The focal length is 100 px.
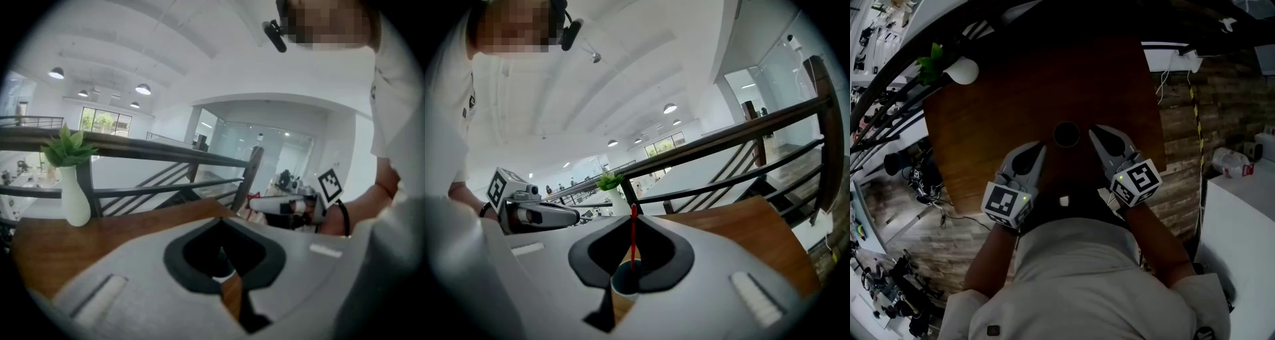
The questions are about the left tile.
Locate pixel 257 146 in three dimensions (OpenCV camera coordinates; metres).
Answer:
(0.628, -0.325, 1.482)

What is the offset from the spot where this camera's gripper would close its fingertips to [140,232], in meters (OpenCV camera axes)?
(-0.286, 0.179, 0.156)

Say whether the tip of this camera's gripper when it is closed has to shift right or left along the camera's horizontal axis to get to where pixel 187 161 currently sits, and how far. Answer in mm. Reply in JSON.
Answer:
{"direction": "left", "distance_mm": 177}

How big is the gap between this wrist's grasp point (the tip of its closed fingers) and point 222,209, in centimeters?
53.1

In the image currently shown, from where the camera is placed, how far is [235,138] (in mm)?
4149

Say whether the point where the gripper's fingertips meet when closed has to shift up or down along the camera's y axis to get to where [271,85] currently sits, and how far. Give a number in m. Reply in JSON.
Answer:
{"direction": "up", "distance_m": 1.414}

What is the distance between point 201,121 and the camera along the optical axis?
16.915ft

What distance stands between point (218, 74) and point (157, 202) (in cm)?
339.5

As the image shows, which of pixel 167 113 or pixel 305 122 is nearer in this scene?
pixel 305 122

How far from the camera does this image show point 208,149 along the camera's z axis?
4418 mm

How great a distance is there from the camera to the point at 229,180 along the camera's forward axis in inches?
42.98

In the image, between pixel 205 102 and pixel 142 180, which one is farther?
pixel 205 102

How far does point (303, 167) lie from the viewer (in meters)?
2.750

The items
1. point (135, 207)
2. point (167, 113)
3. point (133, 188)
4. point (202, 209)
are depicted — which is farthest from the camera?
point (167, 113)

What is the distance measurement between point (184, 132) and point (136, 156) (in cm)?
316.0

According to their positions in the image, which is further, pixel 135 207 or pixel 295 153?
pixel 295 153

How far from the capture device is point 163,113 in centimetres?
465.2

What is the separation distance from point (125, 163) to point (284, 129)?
14.091ft

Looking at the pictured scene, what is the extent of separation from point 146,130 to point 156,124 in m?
1.813

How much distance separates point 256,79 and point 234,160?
65.96 inches

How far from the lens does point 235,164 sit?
101.7 cm

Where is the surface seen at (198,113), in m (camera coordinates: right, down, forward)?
(-0.687, -1.913, 3.251)

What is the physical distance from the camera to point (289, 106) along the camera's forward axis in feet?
8.787

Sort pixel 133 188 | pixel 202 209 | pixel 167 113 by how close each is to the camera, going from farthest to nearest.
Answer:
pixel 167 113, pixel 202 209, pixel 133 188

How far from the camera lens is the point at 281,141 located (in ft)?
9.994

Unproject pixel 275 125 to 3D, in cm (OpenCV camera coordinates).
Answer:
(199.5, -143.9, 305.2)

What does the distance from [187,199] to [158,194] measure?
2.136 ft
